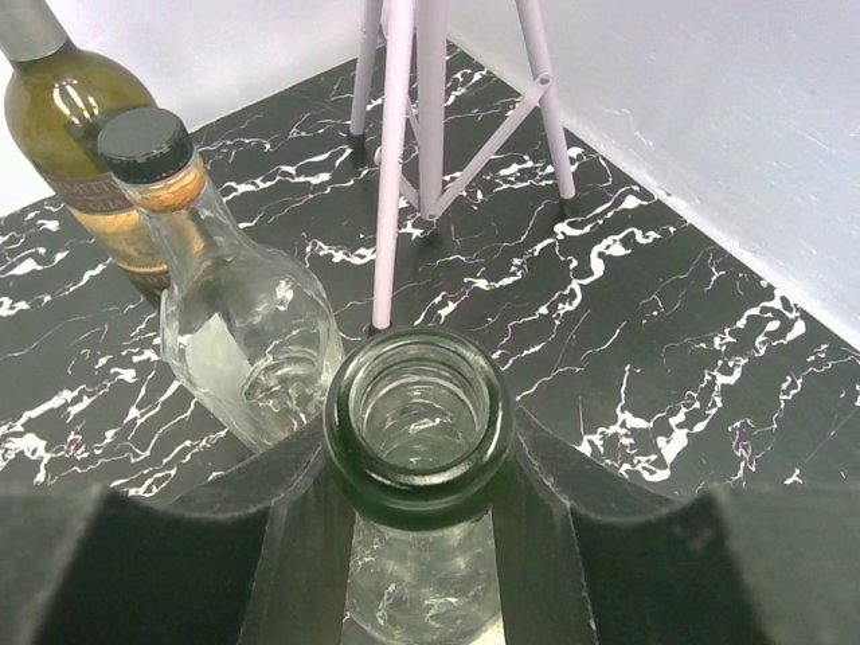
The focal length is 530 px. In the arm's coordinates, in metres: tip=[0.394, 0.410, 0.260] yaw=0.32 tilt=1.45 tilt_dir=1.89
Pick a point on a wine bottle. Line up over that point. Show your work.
Wine bottle: pixel (67, 90)
Where the gripper would land: (427, 553)
Error right in the image ≈ -0.179 m
Error up in the image ≈ 0.173 m
Image right, in the arm's axes = (cos(yaw), sin(yaw)) = (cos(0.32), sin(0.32)) = (0.949, 0.315)
Image up, in the arm's axes = (-sin(yaw), cos(yaw)) = (-0.315, 0.949)
Move = error right × image right + error up × image up = -0.179 × (0.949, 0.315) + 0.173 × (-0.315, 0.949) = (-0.224, 0.108) m
Target = tip + move = (0.394, 0.410) + (-0.224, 0.108) = (0.170, 0.518) m
Length of the move = √((-0.224)² + 0.108²) = 0.249 m
Lined up before moving (within 0.02 m)? 0.249 ≥ 0.02, so no
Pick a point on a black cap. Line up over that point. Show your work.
Black cap: pixel (144, 144)
Where the gripper would land: (427, 553)
Error right in the image ≈ -0.092 m
Error up in the image ≈ 0.078 m
Image right, in the arm's axes = (cos(yaw), sin(yaw)) = (cos(0.32), sin(0.32)) = (0.949, 0.315)
Image up, in the arm's axes = (-sin(yaw), cos(yaw)) = (-0.315, 0.949)
Move = error right × image right + error up × image up = -0.092 × (0.949, 0.315) + 0.078 × (-0.315, 0.949) = (-0.112, 0.045) m
Target = tip + move = (0.394, 0.410) + (-0.112, 0.045) = (0.282, 0.455) m
Length of the move = √((-0.112)² + 0.045²) = 0.121 m
Lined up before moving (within 0.02 m)? 0.121 ≥ 0.02, so no
